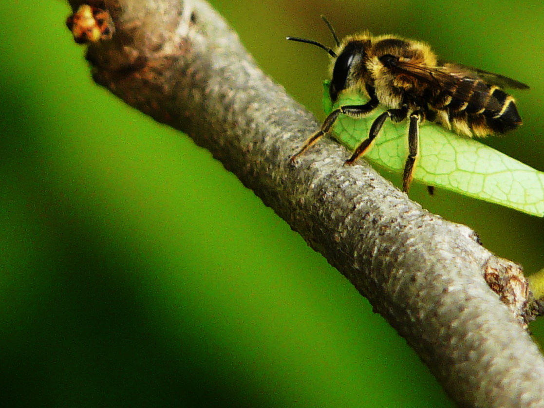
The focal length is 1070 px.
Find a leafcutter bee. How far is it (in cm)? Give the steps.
Pixel: (413, 93)
Opposite edges: (289, 38), (518, 112)
Apparent size = sqrt((518 - 289)^2 + (112 - 38)^2) = 241 px
Physical size ≈ 1.4 cm
Depth = focal length * physical size / apparent size = 1070 * 1.4 / 241 = 6.2 cm
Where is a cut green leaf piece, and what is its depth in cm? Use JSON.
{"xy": [452, 162], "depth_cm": 5.4}
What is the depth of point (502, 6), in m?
0.083
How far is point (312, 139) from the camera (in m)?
0.050
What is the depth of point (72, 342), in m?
0.067
